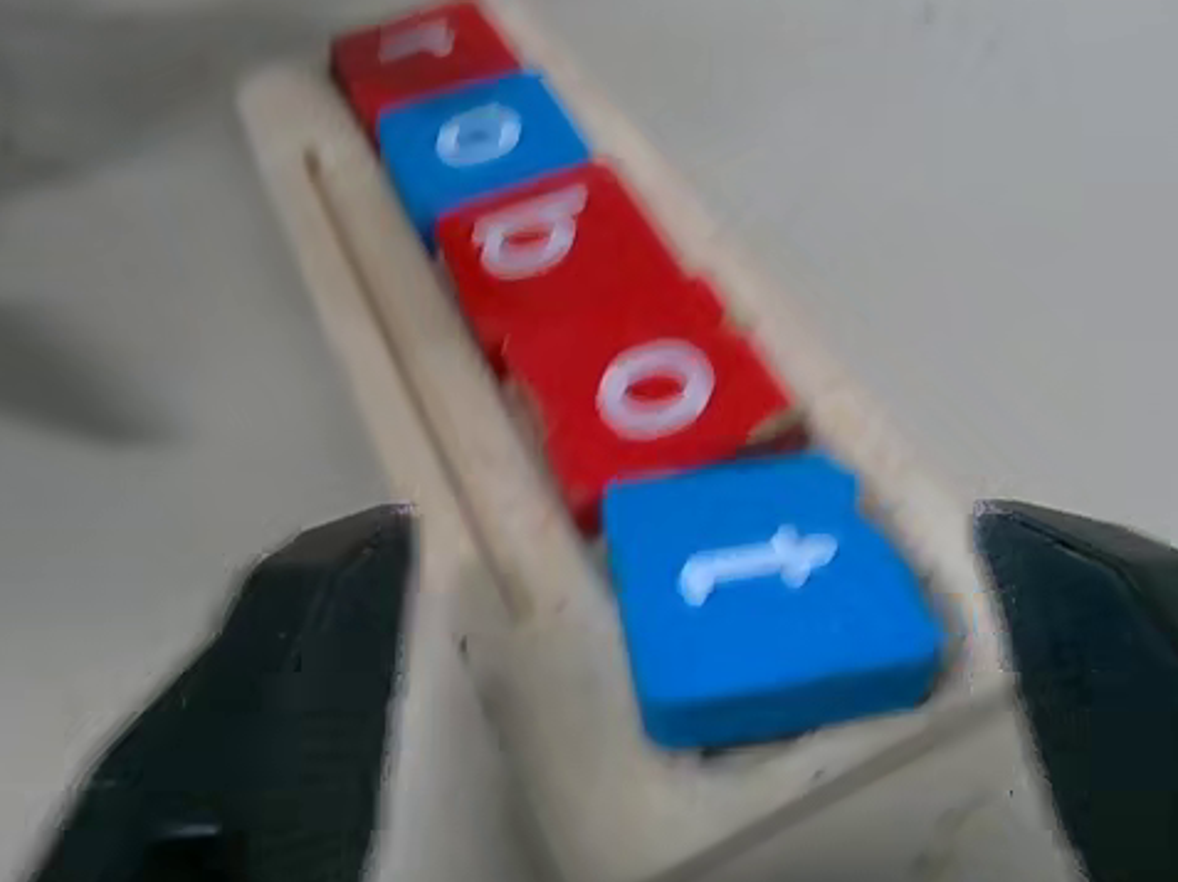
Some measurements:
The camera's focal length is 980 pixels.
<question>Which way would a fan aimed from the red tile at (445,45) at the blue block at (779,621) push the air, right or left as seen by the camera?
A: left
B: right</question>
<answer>B: right</answer>
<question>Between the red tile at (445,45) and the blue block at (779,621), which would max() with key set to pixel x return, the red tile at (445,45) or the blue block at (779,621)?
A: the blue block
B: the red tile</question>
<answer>A: the blue block</answer>
